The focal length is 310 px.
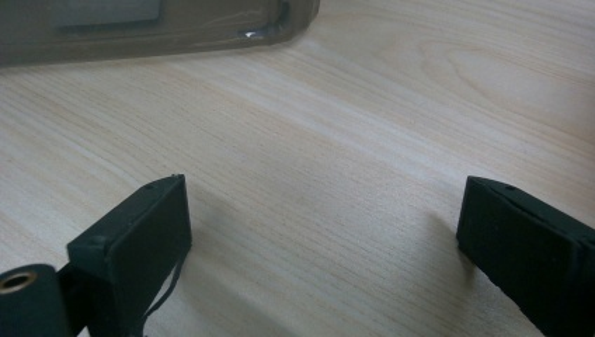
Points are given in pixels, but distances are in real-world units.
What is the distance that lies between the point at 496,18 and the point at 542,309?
0.15m

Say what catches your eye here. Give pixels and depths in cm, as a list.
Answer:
- tabletop (337, 127): 12.0 cm

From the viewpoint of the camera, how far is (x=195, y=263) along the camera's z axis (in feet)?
0.31

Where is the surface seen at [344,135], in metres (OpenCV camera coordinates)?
(0.018, -0.013, 0.118)

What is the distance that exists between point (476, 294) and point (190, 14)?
0.17 metres

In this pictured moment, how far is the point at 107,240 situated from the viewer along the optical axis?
0.176 feet

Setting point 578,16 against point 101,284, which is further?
point 578,16

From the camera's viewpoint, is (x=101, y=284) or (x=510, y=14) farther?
(x=510, y=14)

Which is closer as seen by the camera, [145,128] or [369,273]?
[369,273]

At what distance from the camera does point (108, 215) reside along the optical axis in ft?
0.20

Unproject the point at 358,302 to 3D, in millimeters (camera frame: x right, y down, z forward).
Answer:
(18, 40, 90)

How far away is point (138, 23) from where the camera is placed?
14.5 cm

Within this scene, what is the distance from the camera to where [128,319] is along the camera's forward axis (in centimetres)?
5.8

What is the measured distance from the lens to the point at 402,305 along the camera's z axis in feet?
0.29

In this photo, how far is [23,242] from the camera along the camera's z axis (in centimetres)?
9.8

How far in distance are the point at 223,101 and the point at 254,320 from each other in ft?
0.27

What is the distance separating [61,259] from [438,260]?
0.12 meters

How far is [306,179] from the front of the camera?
10.9 cm
